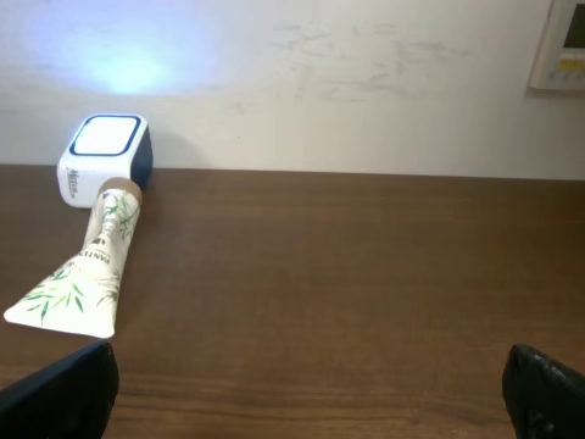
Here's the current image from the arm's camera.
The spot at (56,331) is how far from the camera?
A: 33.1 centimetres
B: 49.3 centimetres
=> A
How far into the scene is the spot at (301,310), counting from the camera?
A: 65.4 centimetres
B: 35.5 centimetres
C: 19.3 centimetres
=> B
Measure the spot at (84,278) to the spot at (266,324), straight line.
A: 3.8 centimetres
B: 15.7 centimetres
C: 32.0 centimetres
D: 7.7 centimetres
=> B
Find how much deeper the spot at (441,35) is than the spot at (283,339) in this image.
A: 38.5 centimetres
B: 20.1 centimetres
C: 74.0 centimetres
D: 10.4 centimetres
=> B
